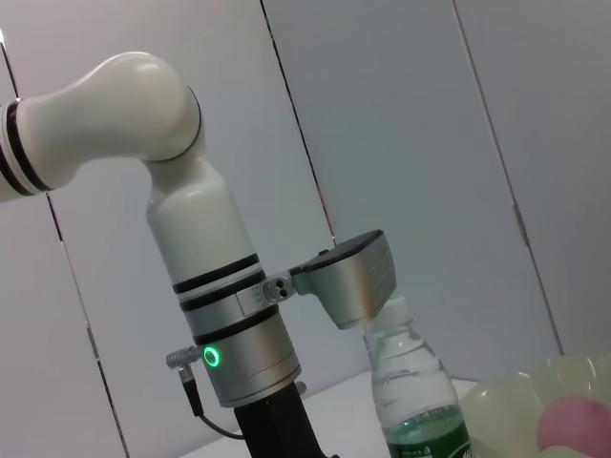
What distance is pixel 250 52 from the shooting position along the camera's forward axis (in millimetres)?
960

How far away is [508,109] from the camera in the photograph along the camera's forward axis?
59.4cm

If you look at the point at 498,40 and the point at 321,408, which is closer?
the point at 498,40

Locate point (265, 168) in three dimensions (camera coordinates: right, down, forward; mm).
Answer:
(-76, -102, 946)

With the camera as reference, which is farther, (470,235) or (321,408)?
(321,408)

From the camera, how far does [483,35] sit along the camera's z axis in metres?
0.596

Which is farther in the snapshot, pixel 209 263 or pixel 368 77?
pixel 368 77

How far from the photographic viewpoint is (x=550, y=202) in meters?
0.582

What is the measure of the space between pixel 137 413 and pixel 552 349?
0.557 m

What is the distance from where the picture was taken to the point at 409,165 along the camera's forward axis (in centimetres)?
75.6

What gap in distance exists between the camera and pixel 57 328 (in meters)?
0.793

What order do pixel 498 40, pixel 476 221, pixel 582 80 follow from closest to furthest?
pixel 582 80 < pixel 498 40 < pixel 476 221

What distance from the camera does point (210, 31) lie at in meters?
0.936

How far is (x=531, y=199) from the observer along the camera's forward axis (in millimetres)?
601

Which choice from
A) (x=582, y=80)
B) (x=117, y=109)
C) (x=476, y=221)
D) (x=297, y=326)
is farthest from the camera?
(x=297, y=326)

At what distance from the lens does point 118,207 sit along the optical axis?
84.3 cm

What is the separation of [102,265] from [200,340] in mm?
505

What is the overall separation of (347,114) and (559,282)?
39.1 centimetres

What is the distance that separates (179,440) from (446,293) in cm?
43.7

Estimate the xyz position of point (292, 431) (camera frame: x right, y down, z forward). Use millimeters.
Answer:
(-13, 130, 375)

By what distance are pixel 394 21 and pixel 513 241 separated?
0.300 metres

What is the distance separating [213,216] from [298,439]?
0.510 feet

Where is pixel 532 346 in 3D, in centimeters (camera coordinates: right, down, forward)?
(24.8, 13.2, 65.7)
